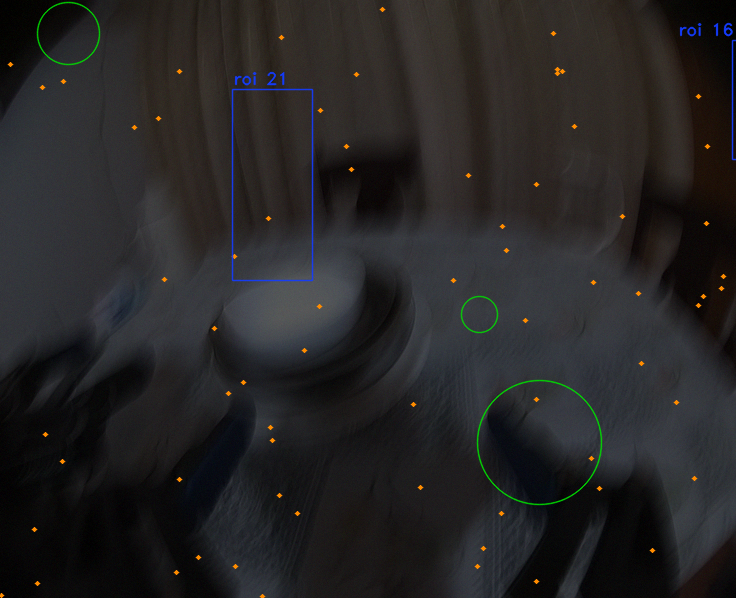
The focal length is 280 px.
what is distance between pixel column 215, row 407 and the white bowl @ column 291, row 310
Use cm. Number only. 11.9
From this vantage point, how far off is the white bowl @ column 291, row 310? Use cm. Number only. 24.9
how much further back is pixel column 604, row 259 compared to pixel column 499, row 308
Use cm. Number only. 11.1
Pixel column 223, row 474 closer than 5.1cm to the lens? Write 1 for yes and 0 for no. 0
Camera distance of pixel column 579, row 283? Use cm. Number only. 35.6
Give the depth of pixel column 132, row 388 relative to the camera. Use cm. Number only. 11.0
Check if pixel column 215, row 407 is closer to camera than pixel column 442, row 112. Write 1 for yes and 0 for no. 1
